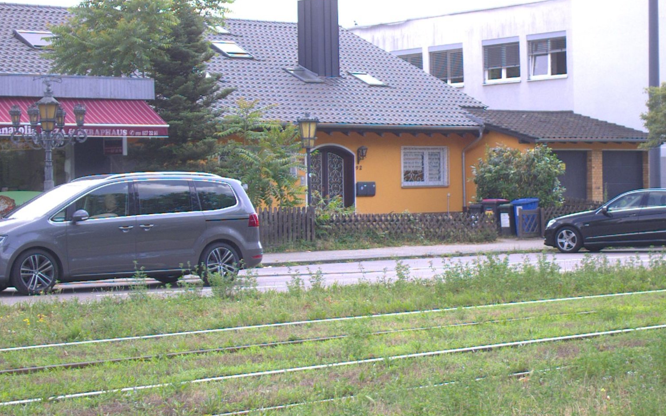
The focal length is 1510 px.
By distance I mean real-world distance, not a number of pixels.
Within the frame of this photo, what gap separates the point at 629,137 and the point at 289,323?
34.8m

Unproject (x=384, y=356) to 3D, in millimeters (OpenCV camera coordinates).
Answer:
(434, 1243, 12757)

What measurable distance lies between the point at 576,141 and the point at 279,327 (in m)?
34.5

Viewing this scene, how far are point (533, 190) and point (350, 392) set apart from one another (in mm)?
32800

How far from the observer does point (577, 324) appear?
50.5 feet

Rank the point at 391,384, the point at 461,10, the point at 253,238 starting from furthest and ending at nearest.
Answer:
the point at 461,10
the point at 253,238
the point at 391,384

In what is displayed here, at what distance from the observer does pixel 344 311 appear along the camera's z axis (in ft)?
55.0

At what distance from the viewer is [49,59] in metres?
43.5

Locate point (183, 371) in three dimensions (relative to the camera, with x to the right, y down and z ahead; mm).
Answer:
(-1179, 1285, 11945)

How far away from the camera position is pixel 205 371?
11.9 meters

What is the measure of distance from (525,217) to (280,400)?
105 feet

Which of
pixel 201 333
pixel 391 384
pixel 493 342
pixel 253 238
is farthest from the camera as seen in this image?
pixel 253 238

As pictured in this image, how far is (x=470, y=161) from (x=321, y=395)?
39.9m

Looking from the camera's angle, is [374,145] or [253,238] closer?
[253,238]

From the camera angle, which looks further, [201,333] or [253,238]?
[253,238]

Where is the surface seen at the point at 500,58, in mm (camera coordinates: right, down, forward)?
(6854, -6094, 61904)

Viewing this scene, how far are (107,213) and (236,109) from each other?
56.6ft

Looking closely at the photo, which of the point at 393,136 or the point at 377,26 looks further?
the point at 377,26

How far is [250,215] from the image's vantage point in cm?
2282

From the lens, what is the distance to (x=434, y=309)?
17224 mm

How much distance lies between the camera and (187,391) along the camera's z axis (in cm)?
1063

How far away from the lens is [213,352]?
13476 mm

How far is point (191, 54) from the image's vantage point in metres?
37.9
